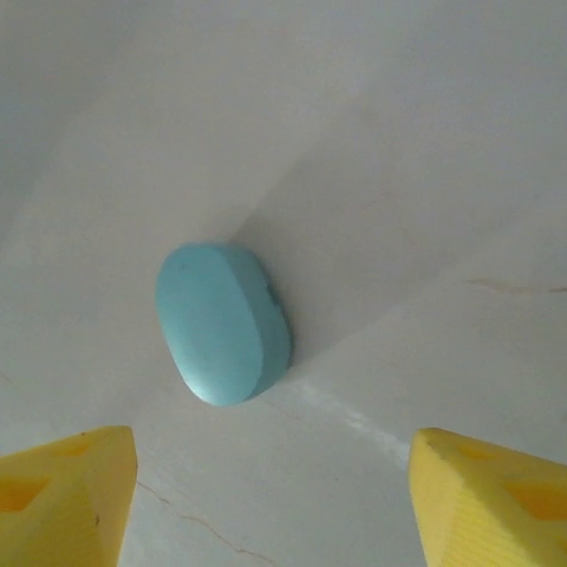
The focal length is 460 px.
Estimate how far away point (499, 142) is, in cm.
13.0
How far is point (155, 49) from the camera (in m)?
0.199
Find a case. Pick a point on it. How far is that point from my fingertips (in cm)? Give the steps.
Where the fingertips would meet: at (272, 450), depth ≈ 9.4 cm
Case: at (221, 338), depth ≈ 15.8 cm
Ahead = object depth − fingertip depth = 15.8 − 9.4 = 6.4 cm
Right of the fingertips ≈ -1.6 cm
Down from the fingertips ≈ -1.5 cm
Straight-line distance = √(ahead² + right² + down²) = √(6.4² + (-1.6)² + (-1.5)²) = 6.8 cm
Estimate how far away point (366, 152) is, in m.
0.151
